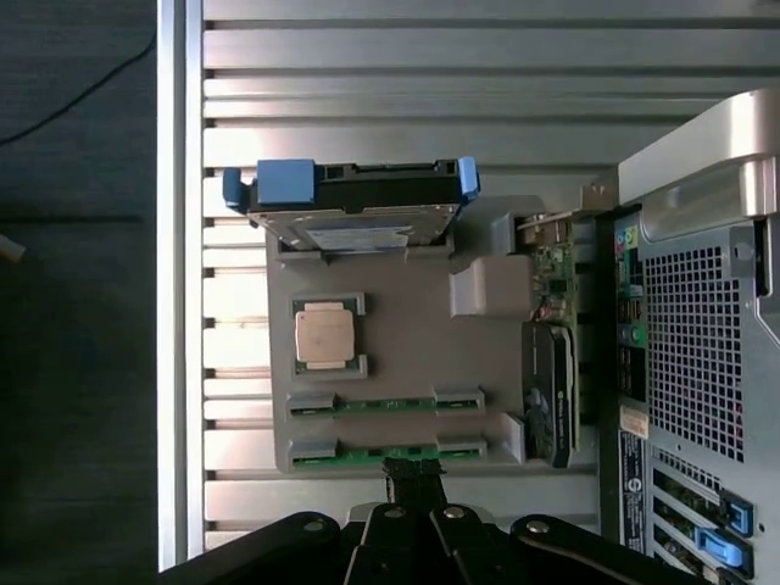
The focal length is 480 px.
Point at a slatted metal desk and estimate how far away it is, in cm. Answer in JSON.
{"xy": [428, 72], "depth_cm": 38.7}
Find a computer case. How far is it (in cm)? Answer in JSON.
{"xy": [707, 341], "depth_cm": 26.7}
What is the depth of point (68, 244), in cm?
123.3
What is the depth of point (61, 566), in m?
1.196
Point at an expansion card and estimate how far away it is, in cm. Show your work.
Pixel: (549, 365)
Endpoints: (551, 222), (551, 463)
Apparent size = 463 - 222 = 241 px
Real size ≈ 15.4 cm
Depth = focal length · real size / apparent size = 480 · 15.4 / 241 = 30.7 cm
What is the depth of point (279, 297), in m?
0.373
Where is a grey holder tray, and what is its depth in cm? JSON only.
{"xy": [488, 293], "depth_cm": 23.6}
